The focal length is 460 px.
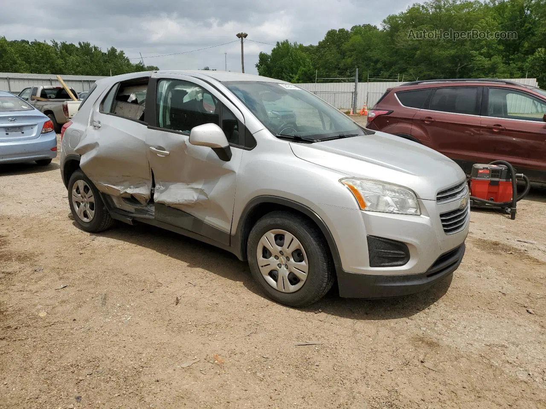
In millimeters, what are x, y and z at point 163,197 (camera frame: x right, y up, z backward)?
(-1020, 66, -4293)

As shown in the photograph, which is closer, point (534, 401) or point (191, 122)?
point (534, 401)

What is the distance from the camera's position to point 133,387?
8.71ft

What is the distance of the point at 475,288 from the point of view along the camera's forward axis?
13.1ft

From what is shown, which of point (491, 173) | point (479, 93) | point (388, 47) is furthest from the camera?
point (388, 47)

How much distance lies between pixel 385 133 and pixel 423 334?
2.24m

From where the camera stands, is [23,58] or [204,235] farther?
[23,58]

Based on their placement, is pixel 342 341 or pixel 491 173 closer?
pixel 342 341

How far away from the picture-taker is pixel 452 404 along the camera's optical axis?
255 centimetres

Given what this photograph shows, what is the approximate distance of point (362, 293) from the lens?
328 centimetres

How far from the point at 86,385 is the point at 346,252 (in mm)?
1821

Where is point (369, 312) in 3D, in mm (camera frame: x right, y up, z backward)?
(747, -840, -3562)

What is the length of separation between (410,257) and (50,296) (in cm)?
290

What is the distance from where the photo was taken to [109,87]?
5000 millimetres

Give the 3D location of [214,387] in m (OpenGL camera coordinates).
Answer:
(-0.34, -1.06, -2.67)

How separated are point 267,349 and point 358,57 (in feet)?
251

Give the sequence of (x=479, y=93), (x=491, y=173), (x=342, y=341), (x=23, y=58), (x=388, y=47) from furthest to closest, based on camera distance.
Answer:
1. (x=23, y=58)
2. (x=388, y=47)
3. (x=479, y=93)
4. (x=491, y=173)
5. (x=342, y=341)

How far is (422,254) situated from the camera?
3.20m

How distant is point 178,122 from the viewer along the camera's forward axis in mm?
4195

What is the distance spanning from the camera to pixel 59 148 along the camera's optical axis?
12.9m

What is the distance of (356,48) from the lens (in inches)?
2992

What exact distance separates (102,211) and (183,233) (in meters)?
1.38

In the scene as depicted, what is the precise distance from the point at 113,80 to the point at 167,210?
5.71 feet
